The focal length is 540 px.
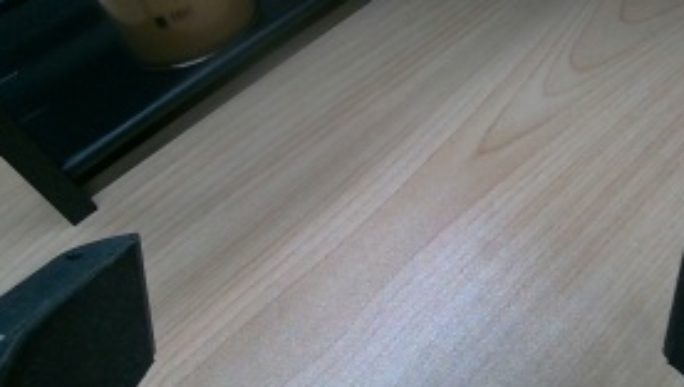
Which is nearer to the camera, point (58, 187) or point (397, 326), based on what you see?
point (397, 326)

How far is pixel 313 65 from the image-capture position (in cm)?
29.4

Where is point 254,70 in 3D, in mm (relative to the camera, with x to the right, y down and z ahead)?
(-49, -68, 306)

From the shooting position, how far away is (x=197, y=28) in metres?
0.29

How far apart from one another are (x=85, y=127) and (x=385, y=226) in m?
0.17

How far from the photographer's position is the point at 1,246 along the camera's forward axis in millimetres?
239

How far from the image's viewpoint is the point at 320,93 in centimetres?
27.3

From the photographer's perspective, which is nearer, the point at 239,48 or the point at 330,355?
the point at 330,355

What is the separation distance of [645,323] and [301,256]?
0.11 meters

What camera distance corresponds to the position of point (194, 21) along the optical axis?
0.943 feet

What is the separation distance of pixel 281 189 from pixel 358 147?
0.04 m

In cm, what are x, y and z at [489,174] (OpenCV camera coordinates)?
(5.5, -0.7, 20.1)

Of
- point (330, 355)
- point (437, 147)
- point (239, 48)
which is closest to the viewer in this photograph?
point (330, 355)

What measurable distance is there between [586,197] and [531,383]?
0.235ft

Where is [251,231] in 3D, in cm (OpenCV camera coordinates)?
(-3.5, 1.5, 21.0)

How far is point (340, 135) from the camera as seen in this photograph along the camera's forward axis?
24.0cm

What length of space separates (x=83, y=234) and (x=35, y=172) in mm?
34

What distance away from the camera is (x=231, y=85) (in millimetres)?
300

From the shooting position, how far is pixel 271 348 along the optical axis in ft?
0.57

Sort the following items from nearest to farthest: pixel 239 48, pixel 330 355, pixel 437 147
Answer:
pixel 330 355 < pixel 437 147 < pixel 239 48

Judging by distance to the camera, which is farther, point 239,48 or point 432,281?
point 239,48

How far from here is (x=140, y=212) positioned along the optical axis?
0.24m

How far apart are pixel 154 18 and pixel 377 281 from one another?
189 millimetres
